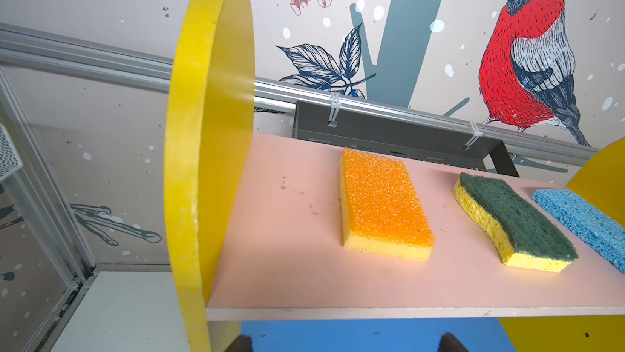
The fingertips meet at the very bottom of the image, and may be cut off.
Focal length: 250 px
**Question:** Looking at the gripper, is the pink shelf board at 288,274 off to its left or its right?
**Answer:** Left.

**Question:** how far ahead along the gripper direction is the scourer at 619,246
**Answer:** 16.1 centimetres forward.

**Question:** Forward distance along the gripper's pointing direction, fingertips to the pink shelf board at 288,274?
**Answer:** 6.5 centimetres in the pointing direction.

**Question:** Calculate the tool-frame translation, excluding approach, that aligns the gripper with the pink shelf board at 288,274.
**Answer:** You'd move 3.4 centimetres left and 2.6 centimetres down.

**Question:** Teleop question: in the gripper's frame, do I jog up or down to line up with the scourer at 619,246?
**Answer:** Go down.

